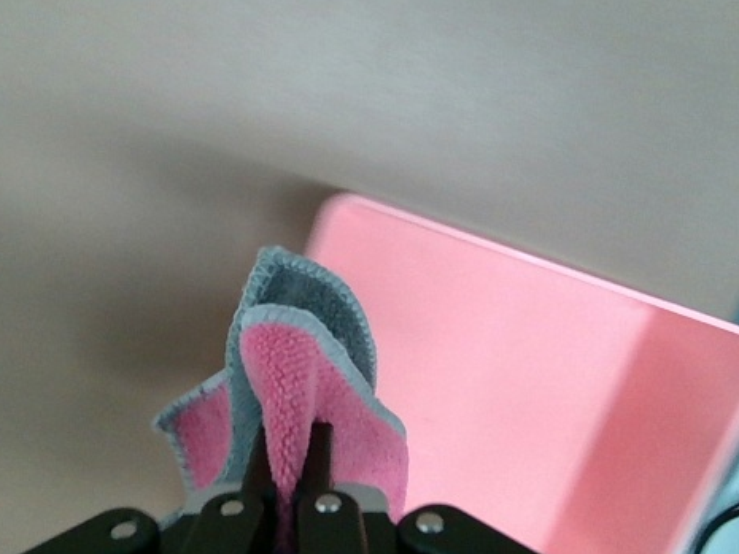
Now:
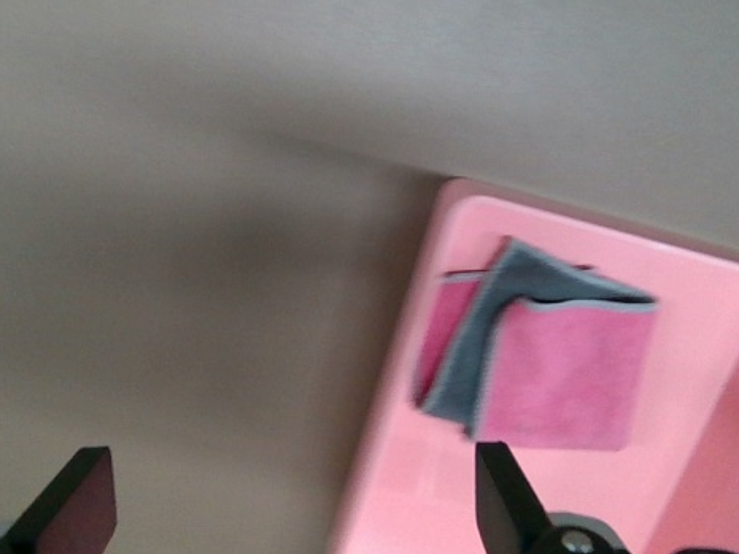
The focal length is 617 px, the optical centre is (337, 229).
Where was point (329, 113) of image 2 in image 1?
[229, 120]
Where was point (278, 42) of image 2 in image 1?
[183, 46]
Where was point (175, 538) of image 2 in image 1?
out of view
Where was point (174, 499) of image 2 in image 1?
[45, 513]
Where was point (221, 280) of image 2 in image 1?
[111, 280]
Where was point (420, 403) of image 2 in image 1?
hidden
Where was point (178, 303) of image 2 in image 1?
[65, 303]
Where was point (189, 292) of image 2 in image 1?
[77, 292]
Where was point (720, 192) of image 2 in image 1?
[597, 222]
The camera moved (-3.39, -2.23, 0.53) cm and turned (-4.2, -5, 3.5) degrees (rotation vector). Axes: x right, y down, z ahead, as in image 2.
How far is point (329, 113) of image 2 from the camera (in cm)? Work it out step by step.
In image 1: (229, 120)
Lens distortion: small
Without the rotation = (229, 120) rotated by (4.2, 5, -3.5) degrees = (275, 79)
Disparity in x = 275 − 329 = -54 px
Pixels from centre = 275 − 337 = -62 px
Depth = (focal length × move right − pixels from centre × move ahead) ÷ disparity = (617 × (-3.39) − (-62) × 0.53) ÷ (-54) = (-2091.63 − (-32.86)) ÷ (-54) = -2058.77 ÷ (-54) = 38.1 cm
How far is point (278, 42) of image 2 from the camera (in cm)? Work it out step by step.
In image 1: (183, 46)
Lens distortion: small
Without the rotation = (183, 46) rotated by (4.2, 5, -3.5) degrees = (224, 8)
Disparity in x = 224 − 278 = -54 px
Pixels from centre = 224 − 337 = -113 px
Depth = (focal length × move right − pixels from centre × move ahead) ÷ disparity = (617 × (-3.39) − (-113) × 0.53) ÷ (-54) = (-2091.63 − (-59.89)) ÷ (-54) = -2031.74 ÷ (-54) = 37.6 cm
